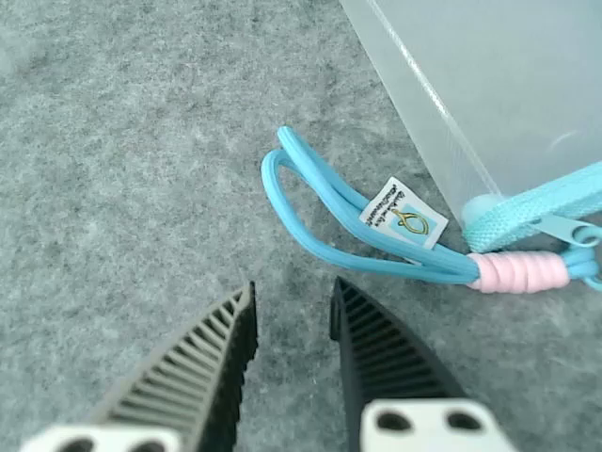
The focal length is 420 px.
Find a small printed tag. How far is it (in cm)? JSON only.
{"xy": [398, 214], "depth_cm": 16.7}
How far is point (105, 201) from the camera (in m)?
0.19
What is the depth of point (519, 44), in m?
0.20
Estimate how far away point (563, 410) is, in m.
0.14
